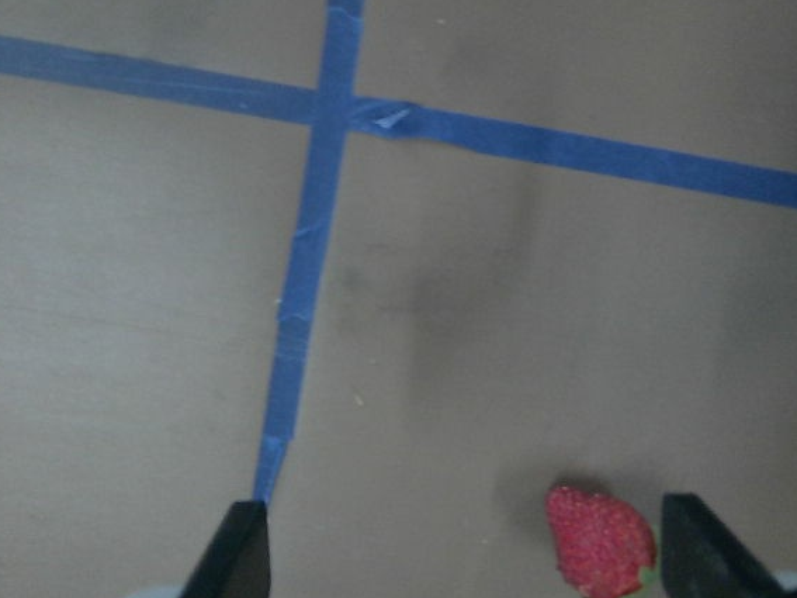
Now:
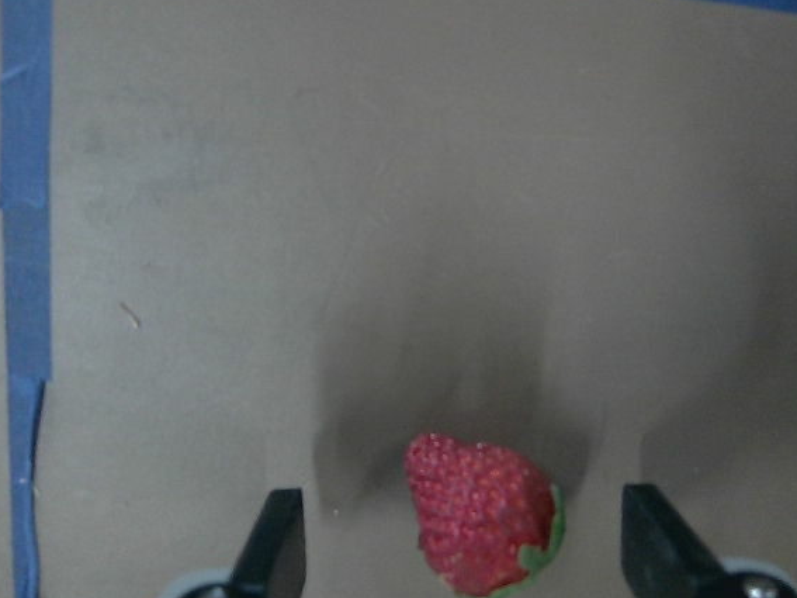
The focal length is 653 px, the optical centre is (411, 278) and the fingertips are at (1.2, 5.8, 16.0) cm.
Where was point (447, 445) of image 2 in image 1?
[577, 495]
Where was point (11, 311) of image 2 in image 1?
[273, 390]
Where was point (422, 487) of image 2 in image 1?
[562, 525]
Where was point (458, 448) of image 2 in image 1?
[587, 498]
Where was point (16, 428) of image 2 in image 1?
[261, 474]
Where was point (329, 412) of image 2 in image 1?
[490, 470]
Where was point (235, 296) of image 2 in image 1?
[433, 387]
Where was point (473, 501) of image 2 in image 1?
[605, 535]
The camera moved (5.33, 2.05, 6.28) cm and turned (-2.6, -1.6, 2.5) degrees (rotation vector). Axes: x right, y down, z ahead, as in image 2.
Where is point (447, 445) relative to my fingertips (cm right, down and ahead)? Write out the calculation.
Match in image 1: (577, 495)
Lens distortion: small
Corrected for the turn = (577, 495) rotated by (2.6, 1.6, -2.5) degrees = (603, 456)
Disparity in x = 603 - 447 = 156 px
Pixels from centre = 603 - 411 = 192 px
Depth = (focal length × move right - pixels from centre × move ahead) / disparity = (653 × 5.33 - 192 × 6.28) / 156 = (3480.49 - 1205.76) / 156 = 2274.73 / 156 = 14.6 cm
Right of the camera = (x - centre x) × depth / focal length = (447 - 411) × 14.6 / 653 = 0.8 cm
Down from the camera = (y - centre y) × depth / focal length = (445 - 278) × 14.6 / 653 = 3.7 cm
Offset = (right, down, depth) - fingertips = (0.8, 3.7, 14.6) - (1.2, 5.8, 16.0) = (-0.4, -2.1, -1.4) cm
Would the fingertips close on that exact spot? no
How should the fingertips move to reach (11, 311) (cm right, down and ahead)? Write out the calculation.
Match in image 1: (273, 390)
Lens distortion: small
Corrected for the turn = (273, 390) rotated by (2.6, 1.6, -2.5) degrees = (297, 365)
Disparity in x = 297 - 11 = 286 px
Pixels from centre = 297 - 411 = -114 px
Depth = (focal length × move right - pixels from centre × move ahead) / disparity = (653 × 5.33 - (-114) × 6.28) / 286 = (3480.49 - (-715.92)) / 286 = 4196.41 / 286 = 14.7 cm
Right of the camera = (x - centre x) × depth / focal length = (11 - 411) × 14.7 / 653 = -9.0 cm
Down from the camera = (y - centre y) × depth / focal length = (311 - 278) × 14.7 / 653 = 0.7 cm
Offset = (right, down, depth) - fingertips = (-9.0, 0.7, 14.7) - (1.2, 5.8, 16.0) = (-10.2, -5.1, -1.3) cm
Would the fingertips close on that exact spot? no
